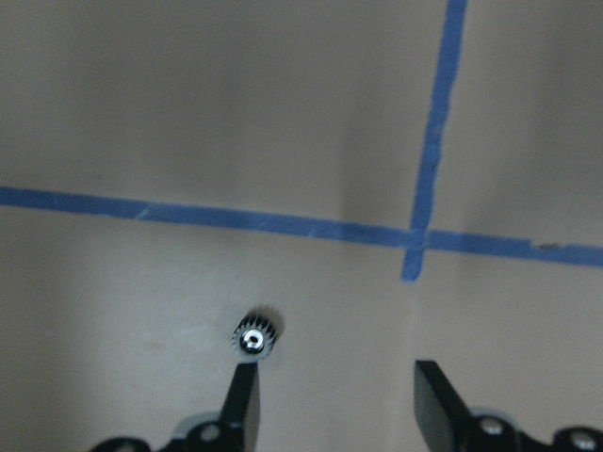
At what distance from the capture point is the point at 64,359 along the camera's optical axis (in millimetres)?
247

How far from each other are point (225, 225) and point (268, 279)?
3.6 centimetres

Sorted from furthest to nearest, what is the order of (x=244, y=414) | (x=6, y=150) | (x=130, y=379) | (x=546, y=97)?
1. (x=130, y=379)
2. (x=6, y=150)
3. (x=546, y=97)
4. (x=244, y=414)

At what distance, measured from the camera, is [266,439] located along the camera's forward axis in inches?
9.78

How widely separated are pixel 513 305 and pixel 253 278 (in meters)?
0.133

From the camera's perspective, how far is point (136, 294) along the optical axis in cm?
23.6

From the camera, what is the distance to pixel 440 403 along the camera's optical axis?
12.3 cm

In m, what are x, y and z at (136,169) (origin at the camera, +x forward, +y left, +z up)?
(0.222, 0.085, 0.028)

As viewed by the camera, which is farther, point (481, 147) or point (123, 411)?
point (123, 411)

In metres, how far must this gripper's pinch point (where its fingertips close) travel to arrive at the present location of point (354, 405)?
0.091

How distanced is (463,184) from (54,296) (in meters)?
0.223

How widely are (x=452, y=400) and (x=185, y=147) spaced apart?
16.4 centimetres

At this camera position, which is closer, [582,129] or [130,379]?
[582,129]

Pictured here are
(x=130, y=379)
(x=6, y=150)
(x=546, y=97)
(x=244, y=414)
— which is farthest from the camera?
(x=130, y=379)

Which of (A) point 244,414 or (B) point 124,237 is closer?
(A) point 244,414

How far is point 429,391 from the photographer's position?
0.441 feet

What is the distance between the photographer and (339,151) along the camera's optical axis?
0.213 metres

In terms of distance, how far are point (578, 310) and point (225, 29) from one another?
22.1 centimetres

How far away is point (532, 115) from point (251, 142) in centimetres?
13.3

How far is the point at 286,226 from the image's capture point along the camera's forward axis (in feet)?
0.729

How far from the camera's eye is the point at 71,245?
233 millimetres

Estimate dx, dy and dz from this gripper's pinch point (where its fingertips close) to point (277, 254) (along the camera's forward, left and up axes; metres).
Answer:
(0.066, 0.025, 0.043)

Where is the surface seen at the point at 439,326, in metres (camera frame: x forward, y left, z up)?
(0.227, -0.070, -0.052)

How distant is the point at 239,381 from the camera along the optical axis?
0.138m

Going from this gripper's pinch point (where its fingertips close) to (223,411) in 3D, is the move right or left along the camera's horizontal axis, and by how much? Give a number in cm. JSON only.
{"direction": "left", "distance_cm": 3.4}

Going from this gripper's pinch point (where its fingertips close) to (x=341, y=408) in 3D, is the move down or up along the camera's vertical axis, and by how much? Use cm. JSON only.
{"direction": "down", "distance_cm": 4.3}

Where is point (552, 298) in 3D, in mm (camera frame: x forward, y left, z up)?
(220, -125, -36)
